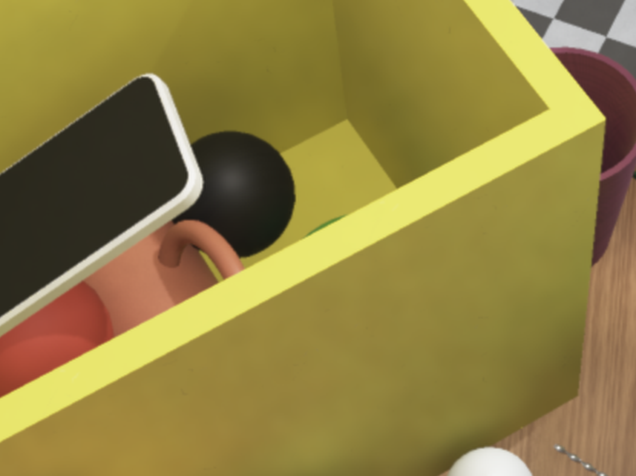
depth reading for the ball located at [242, 190] (meters) ... 0.75
closer to camera (pixel [331, 195] vs pixel [288, 407]) ... pixel [288, 407]
range to pixel [351, 132] (meters) ... 0.86
